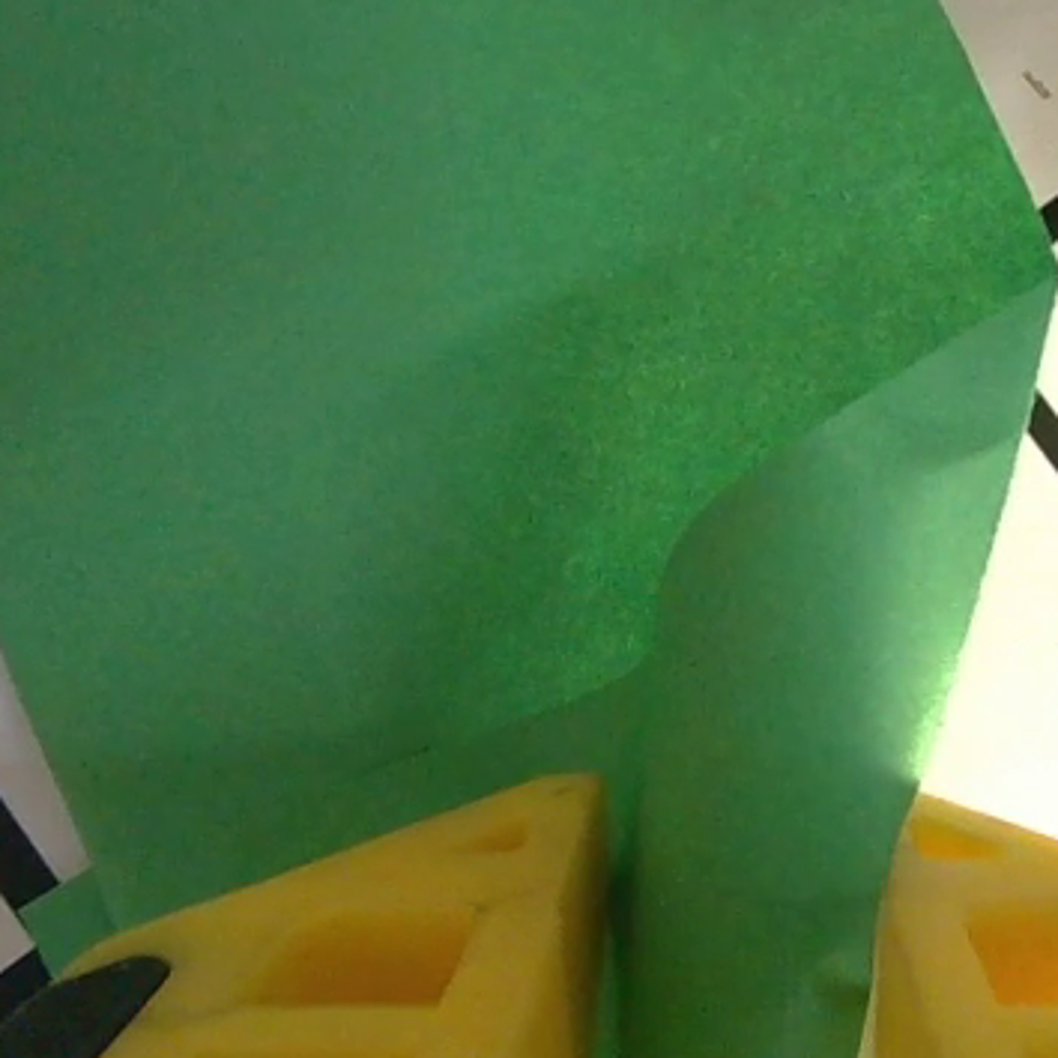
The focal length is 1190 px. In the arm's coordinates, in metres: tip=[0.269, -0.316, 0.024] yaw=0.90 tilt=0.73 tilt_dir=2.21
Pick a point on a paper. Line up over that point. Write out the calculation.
Paper: at (381, 192)
Where the gripper would land: (720, 840)
Gap right in the picture ~ -0.031 m
Gap up in the picture ~ 0.056 m
Picture right, in the arm's axes = (cos(yaw), sin(yaw)) = (cos(0.90), sin(0.90)) = (0.622, 0.783)
Picture up, in the arm's axes = (-sin(yaw), cos(yaw)) = (-0.783, 0.622)
Move = gap right * picture right + gap up * picture up = -0.031 * (0.622, 0.783) + 0.056 * (-0.783, 0.622) = (-0.063, 0.011) m
Goal = tip + move = (0.269, -0.316) + (-0.063, 0.011) = (0.206, -0.305) m
Length of the move = sqrt((-0.063)**2 + 0.011**2) = 0.064 m
Already lined up (within 0.02 m)? 0.064 >= 0.02, so no
